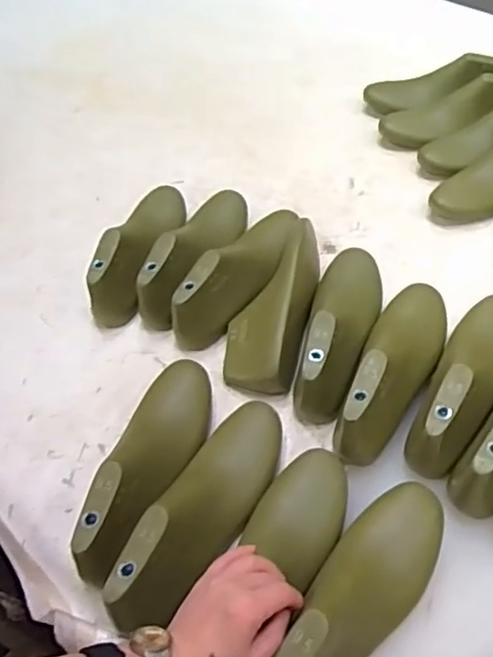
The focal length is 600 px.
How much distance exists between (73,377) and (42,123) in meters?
0.585

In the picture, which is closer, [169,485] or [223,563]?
[223,563]

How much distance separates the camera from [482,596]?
0.574m

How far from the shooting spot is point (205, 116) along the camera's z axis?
119.0cm

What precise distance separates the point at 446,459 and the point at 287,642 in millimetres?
249

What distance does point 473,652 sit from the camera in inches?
21.75

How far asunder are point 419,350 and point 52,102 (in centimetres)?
88.0

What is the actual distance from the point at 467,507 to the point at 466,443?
7.2 centimetres

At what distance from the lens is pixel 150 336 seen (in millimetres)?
804

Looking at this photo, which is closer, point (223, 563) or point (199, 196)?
point (223, 563)

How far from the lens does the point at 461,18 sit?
1.309 meters

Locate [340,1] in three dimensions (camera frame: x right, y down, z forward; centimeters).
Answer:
(22.5, -78.2, 141.5)

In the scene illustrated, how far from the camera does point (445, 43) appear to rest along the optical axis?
1.253 m

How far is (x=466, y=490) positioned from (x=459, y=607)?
10.8 cm

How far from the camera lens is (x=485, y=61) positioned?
39.49 inches

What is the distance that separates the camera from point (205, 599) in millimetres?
486

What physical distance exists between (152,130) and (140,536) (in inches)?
32.52

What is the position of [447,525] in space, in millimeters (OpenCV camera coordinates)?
(205, 200, 610)

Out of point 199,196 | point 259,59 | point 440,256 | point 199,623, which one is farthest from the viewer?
point 259,59

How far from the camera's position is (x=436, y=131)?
0.967m

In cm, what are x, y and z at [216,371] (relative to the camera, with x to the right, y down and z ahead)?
(-3.7, 5.3, 75.2)

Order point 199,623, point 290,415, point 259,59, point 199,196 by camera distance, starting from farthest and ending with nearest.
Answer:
point 259,59 → point 199,196 → point 290,415 → point 199,623
